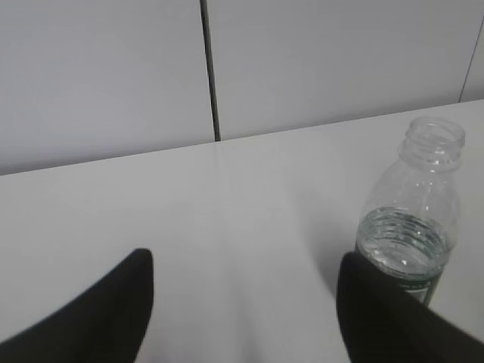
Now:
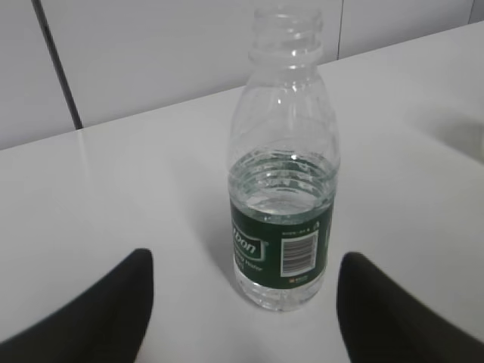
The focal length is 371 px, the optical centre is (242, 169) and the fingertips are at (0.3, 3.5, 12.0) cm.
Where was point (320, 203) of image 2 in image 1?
[433, 266]
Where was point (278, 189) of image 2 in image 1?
[392, 241]
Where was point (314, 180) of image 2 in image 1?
[427, 242]
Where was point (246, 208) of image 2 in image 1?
[363, 250]
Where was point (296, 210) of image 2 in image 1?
[408, 264]
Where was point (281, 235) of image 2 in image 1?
[396, 285]
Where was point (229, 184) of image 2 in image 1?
[358, 231]
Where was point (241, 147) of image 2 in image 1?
[373, 205]
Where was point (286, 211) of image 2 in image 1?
[399, 263]
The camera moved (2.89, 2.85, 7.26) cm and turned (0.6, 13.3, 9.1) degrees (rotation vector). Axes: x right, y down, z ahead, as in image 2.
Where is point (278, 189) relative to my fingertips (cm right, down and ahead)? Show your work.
Match in image 1: (392, 241)
Lens distortion: small
With the camera's turn undone = (392, 241) rotated by (-0.6, -13.3, -9.1) degrees = (308, 224)
Shift in y = 224 - 189 = 35 px
Pixels from centre = 224 - 169 = 55 px
Depth = (focal length * move down - pixels from centre * move ahead) / shift = (371 * 2.85 - 55 * 7.26) / 35 = (1057.35 - 399.3) / 35 = 658.05 / 35 = 18.8 cm
Right of the camera = (x - centre x) * depth / focal length = (278 - 242) * 18.8 / 371 = 1.8 cm
Down from the camera = (y - centre y) * depth / focal length = (189 - 169) * 18.8 / 371 = 1.0 cm
From the fingertips = (right, down, depth) - fingertips = (1.8, 1.0, 18.8) - (0.3, 3.5, 12.0) = (1.5, -2.5, 6.8) cm
Would closing now pinch that exact spot? no
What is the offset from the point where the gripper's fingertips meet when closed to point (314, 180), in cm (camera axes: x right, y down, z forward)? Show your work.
Match in image 1: (427, 242)
Lens distortion: small
With the camera's turn undone = (427, 242) rotated by (-0.6, -13.3, -9.1) degrees = (338, 219)
Shift in y = 219 - 180 = 39 px
Pixels from centre = 219 - 169 = 50 px
Depth = (focal length * move down - pixels from centre * move ahead) / shift = (371 * 2.85 - 50 * 7.26) / 39 = (1057.35 - 363) / 39 = 694.35 / 39 = 17.8 cm
Right of the camera = (x - centre x) * depth / focal length = (314 - 242) * 17.8 / 371 = 3.5 cm
Down from the camera = (y - centre y) * depth / focal length = (180 - 169) * 17.8 / 371 = 0.5 cm
From the fingertips = (right, down, depth) - fingertips = (3.5, 0.5, 17.8) - (0.3, 3.5, 12.0) = (3.2, -3.0, 5.8) cm
Would closing now pinch that exact spot? no
